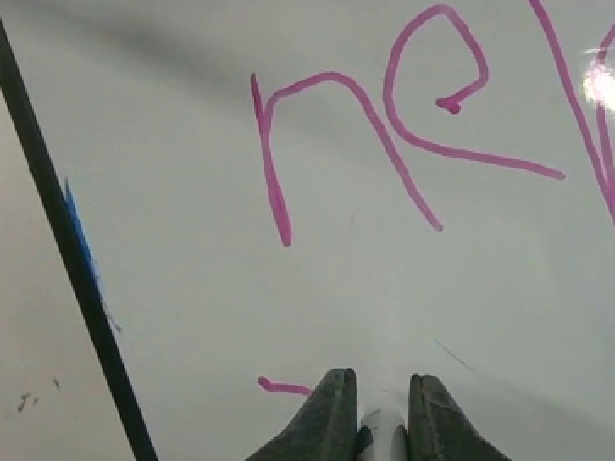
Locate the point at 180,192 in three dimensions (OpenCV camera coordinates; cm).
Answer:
(-3.0, -0.9, 18.5)

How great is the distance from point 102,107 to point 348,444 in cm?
11.2

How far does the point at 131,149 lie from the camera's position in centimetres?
18.5

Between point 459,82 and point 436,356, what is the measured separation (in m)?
0.067

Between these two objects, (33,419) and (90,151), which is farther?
(33,419)

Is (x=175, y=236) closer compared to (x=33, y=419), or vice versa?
(x=175, y=236)

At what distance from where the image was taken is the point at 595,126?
0.169 meters

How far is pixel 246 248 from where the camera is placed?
0.606 feet

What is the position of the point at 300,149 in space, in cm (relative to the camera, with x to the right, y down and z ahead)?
(-0.1, -1.9, 18.0)

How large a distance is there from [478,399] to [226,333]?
66mm

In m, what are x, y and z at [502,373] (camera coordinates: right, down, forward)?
(0.049, 0.036, 0.180)

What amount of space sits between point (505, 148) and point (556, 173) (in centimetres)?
1.4

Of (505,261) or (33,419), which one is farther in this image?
(33,419)

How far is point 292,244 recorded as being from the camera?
7.20 inches

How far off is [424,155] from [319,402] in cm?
7.5

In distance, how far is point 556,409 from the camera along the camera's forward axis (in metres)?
0.179

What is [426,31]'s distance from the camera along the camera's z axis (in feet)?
0.563

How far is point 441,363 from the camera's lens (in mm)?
182

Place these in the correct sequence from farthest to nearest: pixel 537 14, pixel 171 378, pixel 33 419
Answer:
pixel 33 419 > pixel 171 378 > pixel 537 14

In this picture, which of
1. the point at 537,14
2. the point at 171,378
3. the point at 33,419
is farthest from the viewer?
the point at 33,419

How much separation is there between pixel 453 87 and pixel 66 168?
9.5cm

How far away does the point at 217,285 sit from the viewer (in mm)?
187

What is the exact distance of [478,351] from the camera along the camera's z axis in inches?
7.08
